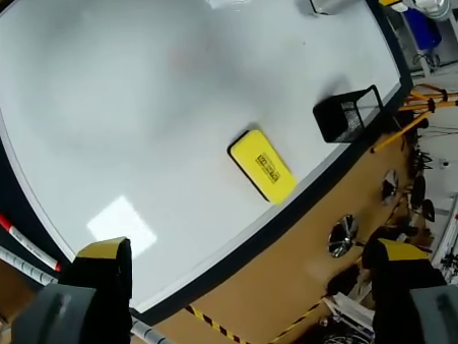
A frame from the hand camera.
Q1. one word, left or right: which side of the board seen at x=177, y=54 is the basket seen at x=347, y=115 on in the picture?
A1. right

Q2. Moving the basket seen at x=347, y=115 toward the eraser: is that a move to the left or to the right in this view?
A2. left

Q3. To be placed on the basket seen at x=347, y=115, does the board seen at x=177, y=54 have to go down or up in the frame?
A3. down

